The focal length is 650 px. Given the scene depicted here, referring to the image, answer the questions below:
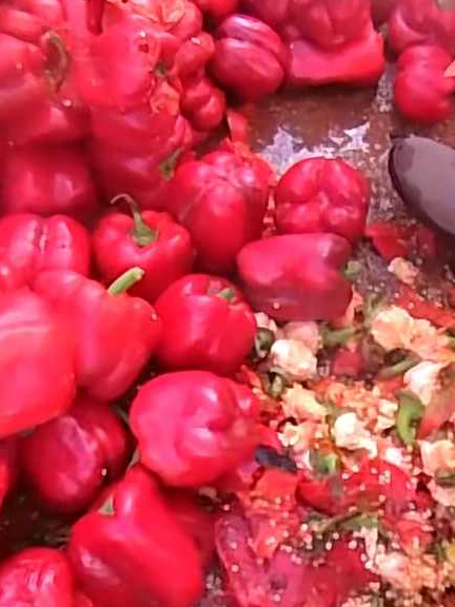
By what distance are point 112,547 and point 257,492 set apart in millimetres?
121

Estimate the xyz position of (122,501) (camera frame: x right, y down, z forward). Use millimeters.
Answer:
(-70, 131, 464)

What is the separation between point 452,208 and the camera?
1.901 feet

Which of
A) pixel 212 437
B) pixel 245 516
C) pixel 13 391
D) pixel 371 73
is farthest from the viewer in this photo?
pixel 371 73

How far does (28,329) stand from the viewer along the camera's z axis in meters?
0.413

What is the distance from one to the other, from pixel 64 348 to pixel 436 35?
1.856 feet

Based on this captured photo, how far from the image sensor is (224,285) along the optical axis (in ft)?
1.892

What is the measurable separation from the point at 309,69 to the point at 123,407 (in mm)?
397

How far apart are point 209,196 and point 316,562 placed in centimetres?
29.5

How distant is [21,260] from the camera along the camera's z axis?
0.538 meters

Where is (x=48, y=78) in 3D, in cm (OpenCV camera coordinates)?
(-15.7, -19.9, 56.6)

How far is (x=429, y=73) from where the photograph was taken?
668 millimetres

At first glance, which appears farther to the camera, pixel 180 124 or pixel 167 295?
pixel 180 124

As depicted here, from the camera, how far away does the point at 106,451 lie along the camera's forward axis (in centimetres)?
49.8

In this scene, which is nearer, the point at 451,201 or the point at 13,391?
the point at 13,391

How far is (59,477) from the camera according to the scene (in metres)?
0.490

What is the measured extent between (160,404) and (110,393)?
0.042 metres

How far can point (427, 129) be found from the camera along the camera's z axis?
71.8 centimetres

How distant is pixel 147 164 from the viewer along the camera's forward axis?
1.982 ft

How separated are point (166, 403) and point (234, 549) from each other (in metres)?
0.134

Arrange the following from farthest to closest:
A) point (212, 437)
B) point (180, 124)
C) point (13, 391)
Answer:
point (180, 124), point (212, 437), point (13, 391)

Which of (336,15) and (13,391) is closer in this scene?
(13,391)

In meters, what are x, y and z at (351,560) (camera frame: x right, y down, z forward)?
(0.094, 0.192, 0.515)
